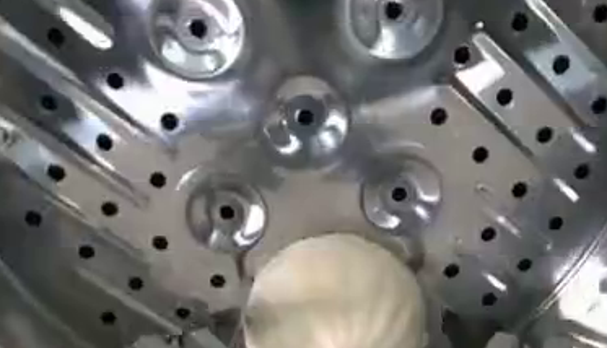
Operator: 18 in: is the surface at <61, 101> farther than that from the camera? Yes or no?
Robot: No
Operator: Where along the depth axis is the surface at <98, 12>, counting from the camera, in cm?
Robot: 20.7 cm
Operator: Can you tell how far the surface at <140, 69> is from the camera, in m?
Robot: 0.214 m
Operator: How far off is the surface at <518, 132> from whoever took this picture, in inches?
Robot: 8.8 in
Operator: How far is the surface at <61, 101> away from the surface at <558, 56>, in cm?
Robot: 19.9 cm
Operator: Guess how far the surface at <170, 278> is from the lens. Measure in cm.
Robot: 24.0 cm
